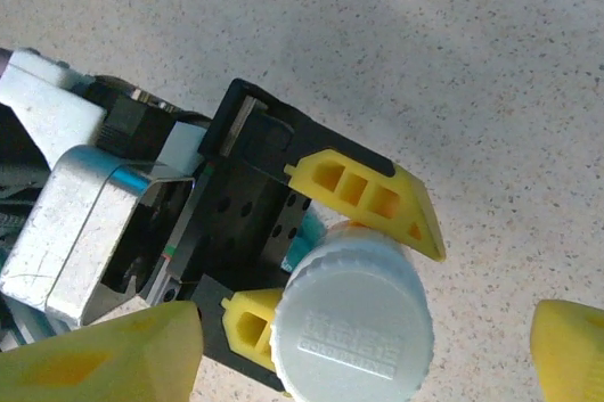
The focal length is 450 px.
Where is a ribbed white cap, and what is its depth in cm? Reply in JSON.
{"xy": [352, 323], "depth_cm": 11.0}
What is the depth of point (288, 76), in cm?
37.3
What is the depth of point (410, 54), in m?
0.340
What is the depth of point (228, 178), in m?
0.170
